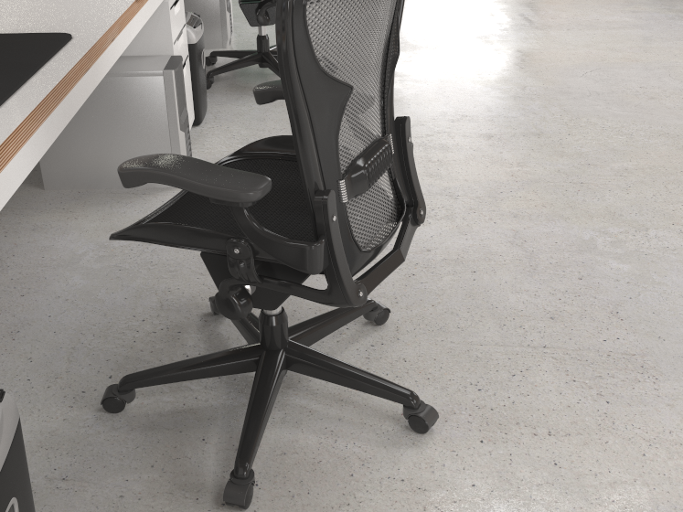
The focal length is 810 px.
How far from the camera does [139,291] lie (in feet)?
7.92

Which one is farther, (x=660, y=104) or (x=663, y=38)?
(x=663, y=38)

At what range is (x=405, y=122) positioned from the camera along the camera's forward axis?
70.0 inches

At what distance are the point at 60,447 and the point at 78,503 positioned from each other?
188mm

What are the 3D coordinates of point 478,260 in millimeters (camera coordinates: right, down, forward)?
(435, 13, 2565)

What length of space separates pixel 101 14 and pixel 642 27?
4232mm

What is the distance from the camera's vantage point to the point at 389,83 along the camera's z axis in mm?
1676

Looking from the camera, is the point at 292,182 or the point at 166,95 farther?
the point at 166,95

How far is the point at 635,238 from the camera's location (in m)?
2.69

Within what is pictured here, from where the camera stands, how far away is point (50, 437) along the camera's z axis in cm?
185

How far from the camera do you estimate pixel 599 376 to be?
203 centimetres

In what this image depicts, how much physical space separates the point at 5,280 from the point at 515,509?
1666 millimetres

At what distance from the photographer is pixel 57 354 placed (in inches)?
84.1

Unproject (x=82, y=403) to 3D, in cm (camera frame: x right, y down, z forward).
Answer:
(-62, 35, 196)

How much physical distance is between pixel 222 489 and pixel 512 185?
1.81 meters

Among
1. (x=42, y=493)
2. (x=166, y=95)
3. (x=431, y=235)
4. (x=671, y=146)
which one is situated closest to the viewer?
(x=42, y=493)

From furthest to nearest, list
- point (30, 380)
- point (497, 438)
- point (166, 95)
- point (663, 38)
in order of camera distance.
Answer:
point (663, 38), point (166, 95), point (30, 380), point (497, 438)

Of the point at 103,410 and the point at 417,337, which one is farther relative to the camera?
the point at 417,337

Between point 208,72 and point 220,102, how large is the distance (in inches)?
11.4

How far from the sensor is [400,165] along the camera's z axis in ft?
5.99

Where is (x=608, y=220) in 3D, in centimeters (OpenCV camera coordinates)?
(93, -12, 281)

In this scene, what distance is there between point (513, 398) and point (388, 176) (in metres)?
0.63

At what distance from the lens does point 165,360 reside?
6.91 ft
